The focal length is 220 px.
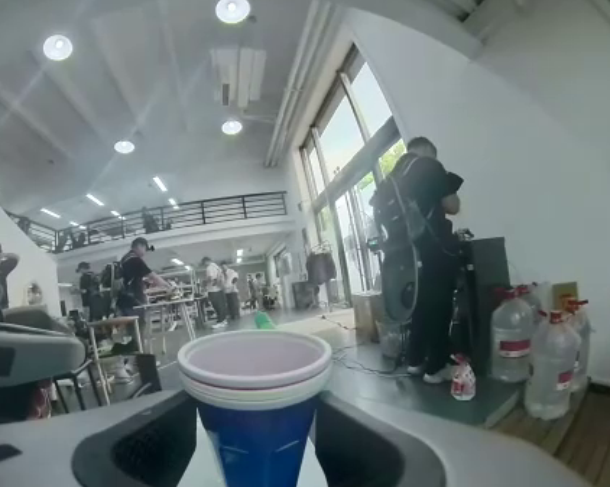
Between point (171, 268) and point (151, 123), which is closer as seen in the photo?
point (151, 123)

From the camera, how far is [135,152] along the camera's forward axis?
5.012 m

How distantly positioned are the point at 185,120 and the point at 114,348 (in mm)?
5808

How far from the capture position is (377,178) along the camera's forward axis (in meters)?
3.348

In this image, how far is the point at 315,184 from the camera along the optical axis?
5.515 m

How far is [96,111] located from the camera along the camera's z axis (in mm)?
3505

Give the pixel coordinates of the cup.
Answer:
[258,393]

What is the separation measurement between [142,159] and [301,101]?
4.723m

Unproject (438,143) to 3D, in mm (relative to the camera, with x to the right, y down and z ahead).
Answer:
(1328, -1001, 2031)

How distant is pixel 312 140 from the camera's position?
5.247 m

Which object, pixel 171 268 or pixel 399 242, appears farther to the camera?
pixel 171 268

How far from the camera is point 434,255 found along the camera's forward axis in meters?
1.185

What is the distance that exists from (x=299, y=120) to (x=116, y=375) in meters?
5.768

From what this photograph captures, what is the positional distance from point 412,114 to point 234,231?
4.944 meters

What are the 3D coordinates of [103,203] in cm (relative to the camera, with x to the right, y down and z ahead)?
(-649.6, -166.9, 539.3)

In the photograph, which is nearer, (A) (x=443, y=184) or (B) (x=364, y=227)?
(A) (x=443, y=184)

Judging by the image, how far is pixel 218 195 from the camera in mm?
6119

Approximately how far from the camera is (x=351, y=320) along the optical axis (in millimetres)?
3265
